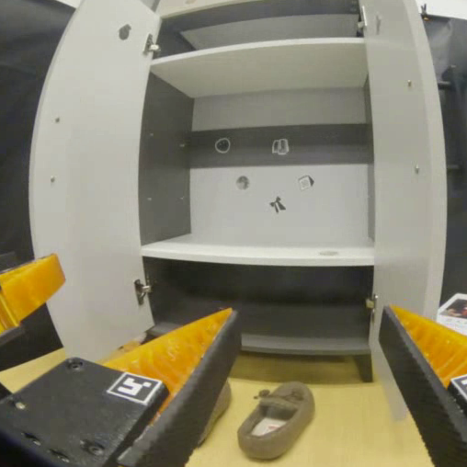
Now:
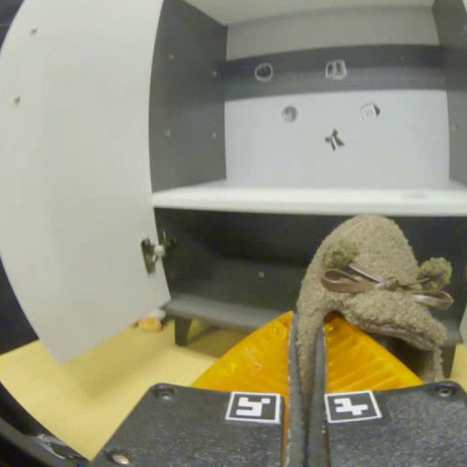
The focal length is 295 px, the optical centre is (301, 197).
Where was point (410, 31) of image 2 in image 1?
[343, 112]
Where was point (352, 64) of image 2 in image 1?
[293, 142]
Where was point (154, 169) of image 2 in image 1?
[142, 227]
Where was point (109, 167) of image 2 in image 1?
[112, 226]
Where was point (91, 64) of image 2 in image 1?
[98, 147]
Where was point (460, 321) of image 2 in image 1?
[368, 339]
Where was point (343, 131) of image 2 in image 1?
[284, 198]
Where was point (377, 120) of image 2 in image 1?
[311, 190]
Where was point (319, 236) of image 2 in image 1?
[259, 281]
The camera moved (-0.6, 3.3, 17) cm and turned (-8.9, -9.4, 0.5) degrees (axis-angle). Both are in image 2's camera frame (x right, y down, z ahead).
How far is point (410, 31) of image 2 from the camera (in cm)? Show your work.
Same point in image 1: (343, 112)
Lens distortion: too large to triangulate
Depth by eye ≈ 49.6 cm
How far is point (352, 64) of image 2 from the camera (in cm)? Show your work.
Same point in image 1: (293, 142)
Lens distortion: too large to triangulate
Depth by eye ≈ 54.9 cm
